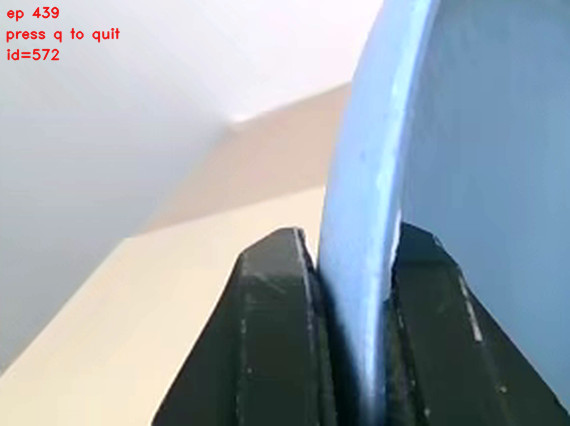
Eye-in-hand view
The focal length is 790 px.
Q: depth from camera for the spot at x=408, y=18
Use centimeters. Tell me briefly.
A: 8.7 cm.
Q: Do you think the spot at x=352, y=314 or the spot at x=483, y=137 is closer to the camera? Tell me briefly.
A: The spot at x=352, y=314 is closer to the camera.
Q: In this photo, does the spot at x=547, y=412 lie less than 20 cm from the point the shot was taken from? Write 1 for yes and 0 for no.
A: 1
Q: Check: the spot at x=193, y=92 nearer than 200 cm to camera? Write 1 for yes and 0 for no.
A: 1
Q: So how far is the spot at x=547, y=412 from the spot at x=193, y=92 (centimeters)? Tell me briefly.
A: Just about 81.2 cm.
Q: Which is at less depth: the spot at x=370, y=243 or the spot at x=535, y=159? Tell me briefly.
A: The spot at x=370, y=243 is closer.
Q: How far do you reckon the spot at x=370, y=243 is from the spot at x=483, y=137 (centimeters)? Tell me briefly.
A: 7.1 cm or so.
